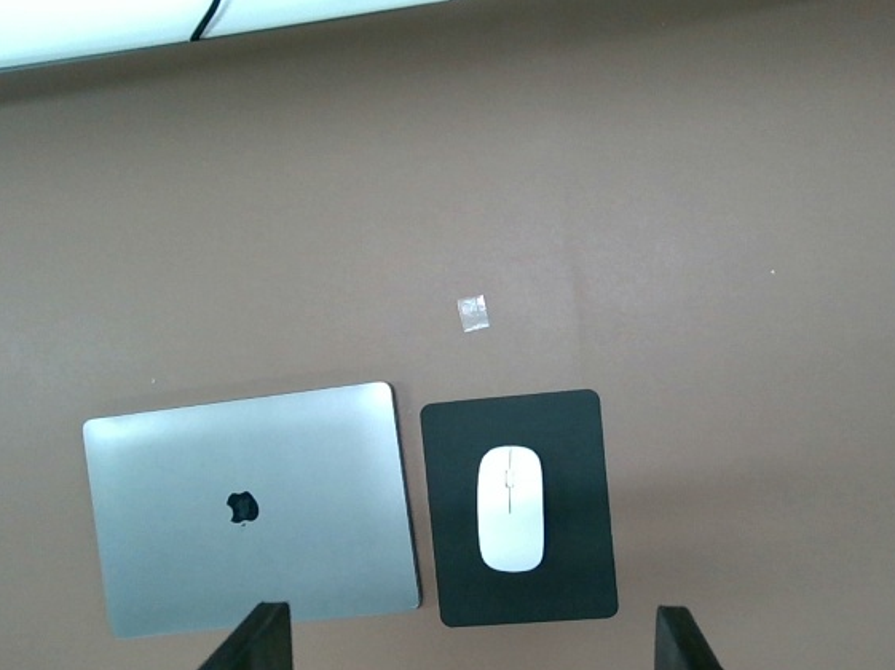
For a straight-on approach to the small scrap @ <473, 315>, shift the end effector 1 in left and 4 in up.
Seen from the camera, the small scrap @ <473, 315> lies at a depth of 22 in.
The gap between the jaw tips and the white mouse @ <512, 508> is about 15 in.
